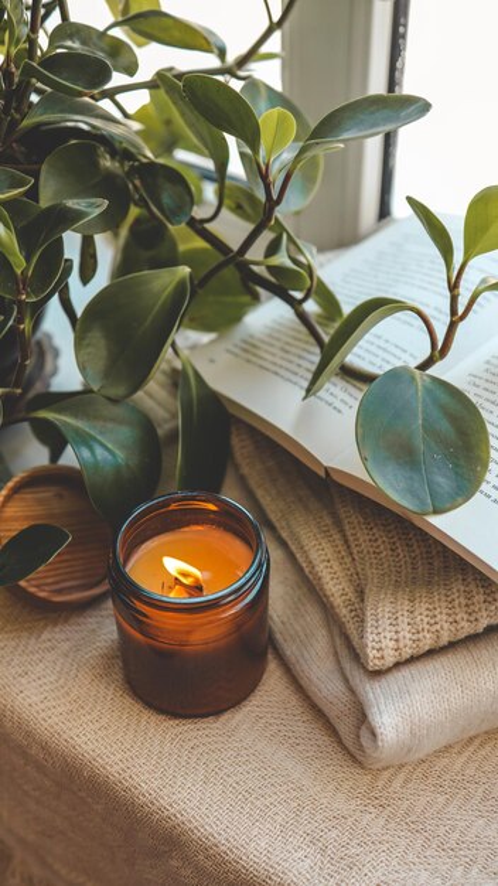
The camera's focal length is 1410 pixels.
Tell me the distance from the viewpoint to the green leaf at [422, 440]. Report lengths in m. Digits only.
0.63
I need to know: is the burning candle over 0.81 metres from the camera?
nope
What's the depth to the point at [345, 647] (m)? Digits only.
0.69
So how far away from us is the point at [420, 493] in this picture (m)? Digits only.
0.61
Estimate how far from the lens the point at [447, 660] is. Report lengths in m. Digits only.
0.67
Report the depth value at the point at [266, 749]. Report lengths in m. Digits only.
0.68
